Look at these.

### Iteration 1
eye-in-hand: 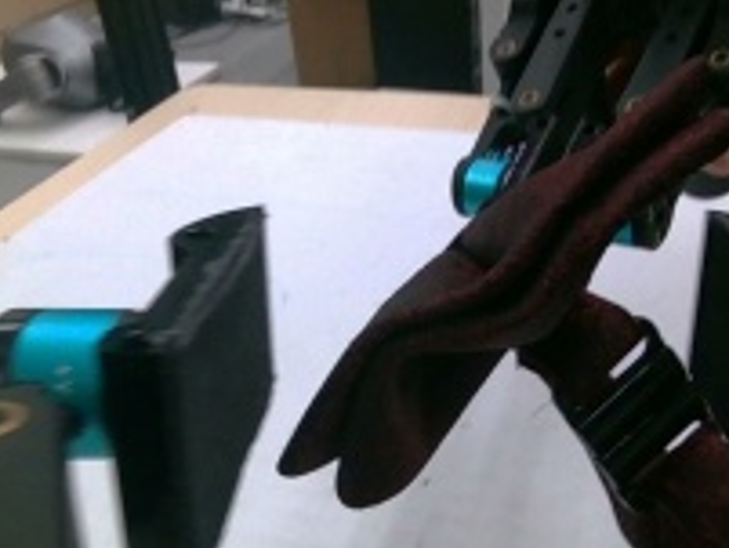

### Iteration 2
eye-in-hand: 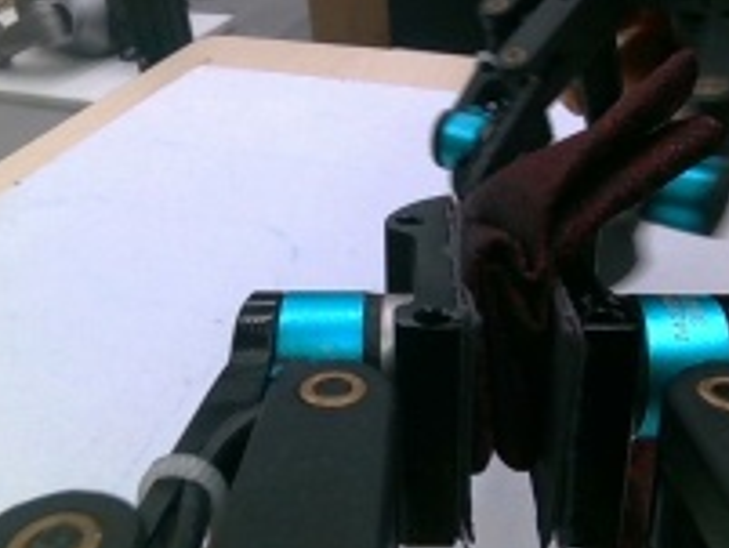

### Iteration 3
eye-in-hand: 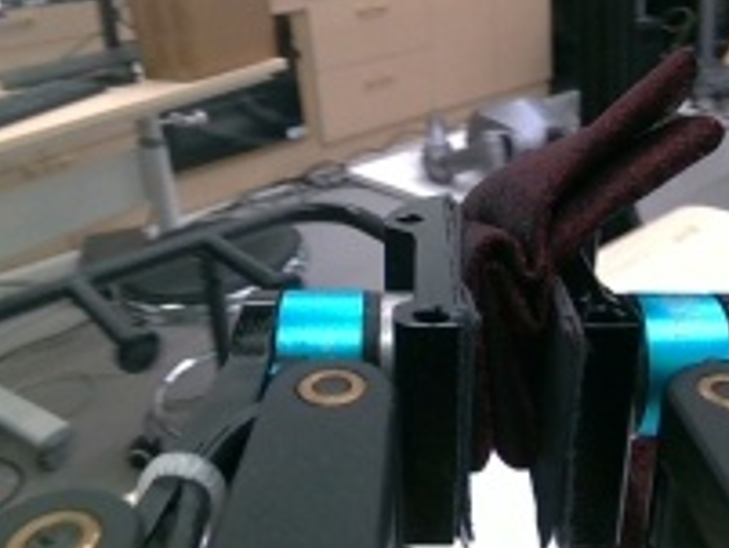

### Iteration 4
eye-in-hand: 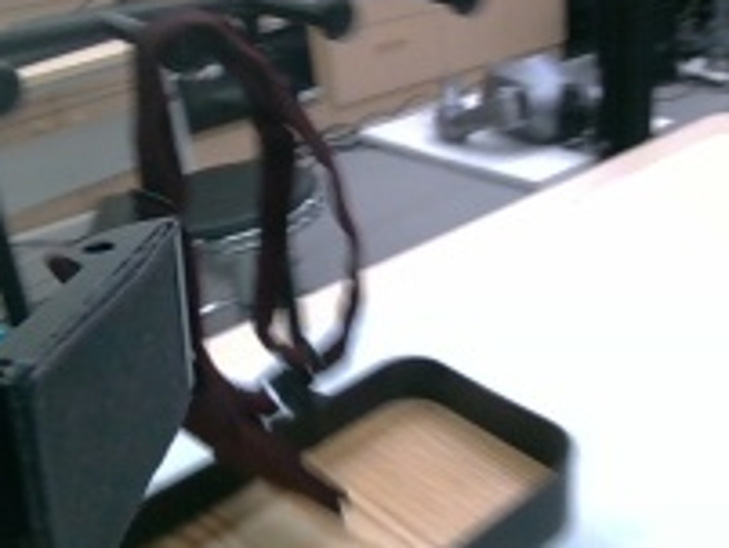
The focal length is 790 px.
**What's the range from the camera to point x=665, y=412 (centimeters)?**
about 33.3 cm

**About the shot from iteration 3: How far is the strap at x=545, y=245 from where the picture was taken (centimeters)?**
about 9.1 cm

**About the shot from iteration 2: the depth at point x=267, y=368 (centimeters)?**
about 8.2 cm

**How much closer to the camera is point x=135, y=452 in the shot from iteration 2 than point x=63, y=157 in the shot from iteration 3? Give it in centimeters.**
161.0 cm

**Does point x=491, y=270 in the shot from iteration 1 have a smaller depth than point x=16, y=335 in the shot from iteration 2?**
yes

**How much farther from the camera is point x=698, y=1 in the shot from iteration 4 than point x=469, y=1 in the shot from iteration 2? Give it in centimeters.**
131.9 cm

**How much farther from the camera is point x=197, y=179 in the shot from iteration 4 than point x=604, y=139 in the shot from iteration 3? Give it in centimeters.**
128.7 cm

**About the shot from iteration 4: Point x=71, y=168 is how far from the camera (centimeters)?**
about 181.8 cm

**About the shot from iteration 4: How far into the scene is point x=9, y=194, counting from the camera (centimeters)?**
about 173.0 cm

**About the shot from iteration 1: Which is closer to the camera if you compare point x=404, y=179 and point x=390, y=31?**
point x=404, y=179

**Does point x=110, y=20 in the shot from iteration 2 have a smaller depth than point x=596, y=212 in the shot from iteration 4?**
no

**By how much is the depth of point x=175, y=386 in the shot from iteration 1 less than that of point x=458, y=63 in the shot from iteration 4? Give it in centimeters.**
316.5 cm

